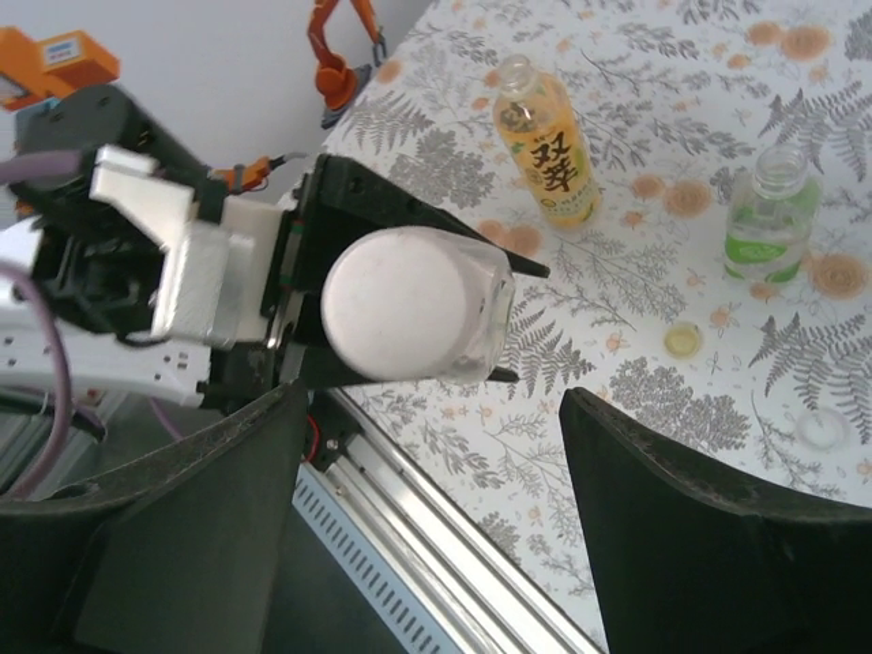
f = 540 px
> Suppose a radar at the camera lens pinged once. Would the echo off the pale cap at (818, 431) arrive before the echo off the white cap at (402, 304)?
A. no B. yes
A.
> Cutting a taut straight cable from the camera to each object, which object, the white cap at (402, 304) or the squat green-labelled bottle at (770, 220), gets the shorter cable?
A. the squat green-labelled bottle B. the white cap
B.
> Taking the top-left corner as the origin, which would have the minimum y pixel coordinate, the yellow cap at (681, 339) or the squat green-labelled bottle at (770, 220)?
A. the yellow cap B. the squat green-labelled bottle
B.
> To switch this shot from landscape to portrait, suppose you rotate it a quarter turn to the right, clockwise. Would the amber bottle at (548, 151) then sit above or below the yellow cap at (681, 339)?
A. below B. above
B.
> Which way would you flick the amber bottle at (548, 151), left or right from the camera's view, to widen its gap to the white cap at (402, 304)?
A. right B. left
A.
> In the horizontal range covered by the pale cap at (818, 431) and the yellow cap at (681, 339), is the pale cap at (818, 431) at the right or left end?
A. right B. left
A.
